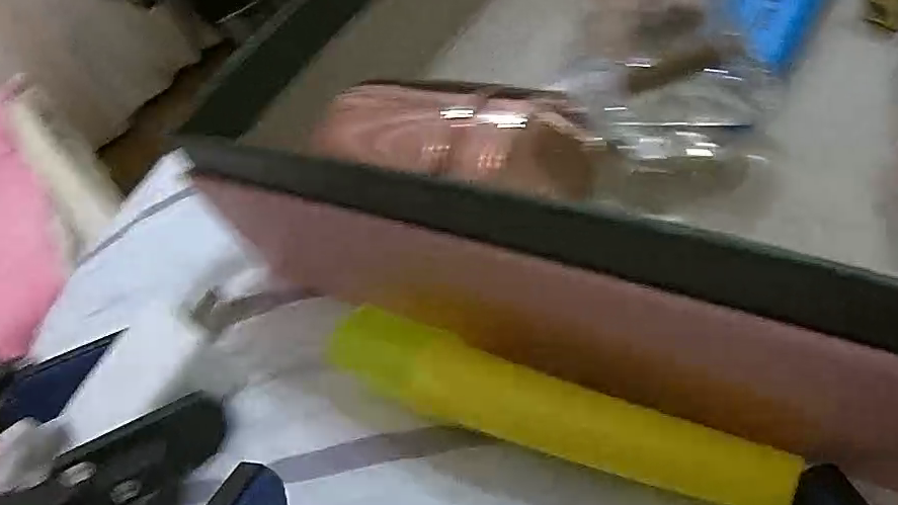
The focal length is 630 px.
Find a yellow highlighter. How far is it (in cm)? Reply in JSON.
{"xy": [413, 363], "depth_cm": 12.9}
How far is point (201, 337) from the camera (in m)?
0.152
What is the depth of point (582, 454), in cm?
11.2
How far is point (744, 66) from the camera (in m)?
0.139
